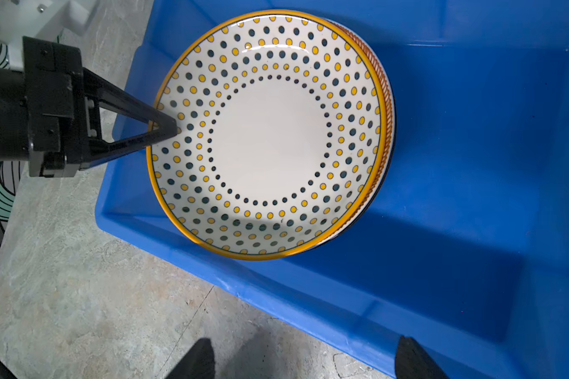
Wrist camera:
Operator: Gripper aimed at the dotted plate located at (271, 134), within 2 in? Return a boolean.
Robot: True
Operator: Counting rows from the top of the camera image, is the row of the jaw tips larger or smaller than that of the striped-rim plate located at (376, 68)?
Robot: The row number is larger for the jaw tips.
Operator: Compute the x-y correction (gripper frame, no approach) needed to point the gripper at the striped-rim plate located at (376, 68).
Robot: It's 5.9 cm right and 6.6 cm up in the gripper's frame.
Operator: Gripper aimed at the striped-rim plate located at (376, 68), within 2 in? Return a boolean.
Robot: False
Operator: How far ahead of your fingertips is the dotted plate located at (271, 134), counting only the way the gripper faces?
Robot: Roughly 20.5 cm ahead of the tips.
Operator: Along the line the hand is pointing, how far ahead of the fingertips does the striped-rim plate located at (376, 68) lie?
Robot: Around 17.3 cm to go.
